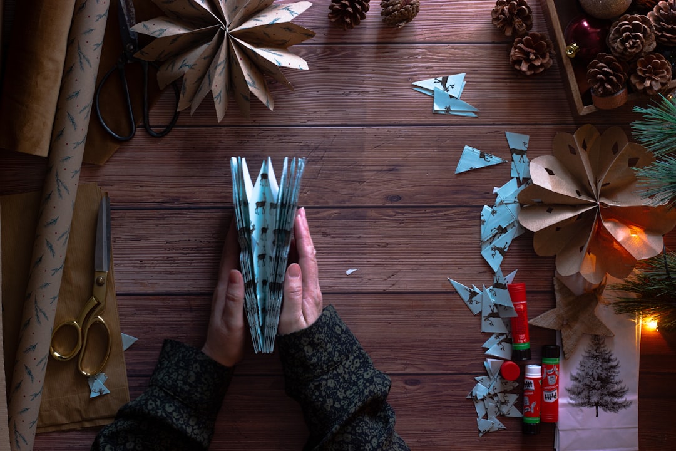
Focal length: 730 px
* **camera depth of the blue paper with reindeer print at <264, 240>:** 79 cm
